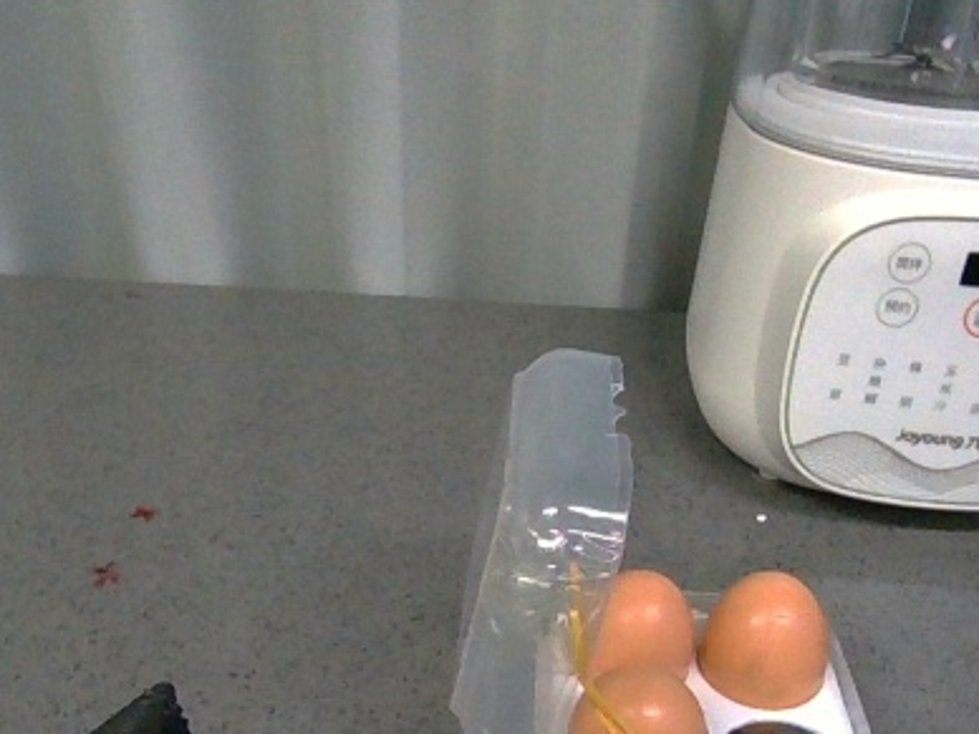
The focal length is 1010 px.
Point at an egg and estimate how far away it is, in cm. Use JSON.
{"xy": [768, 636], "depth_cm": 31.7}
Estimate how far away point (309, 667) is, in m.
0.38
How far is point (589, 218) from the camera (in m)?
0.69
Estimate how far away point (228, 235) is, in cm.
69.7
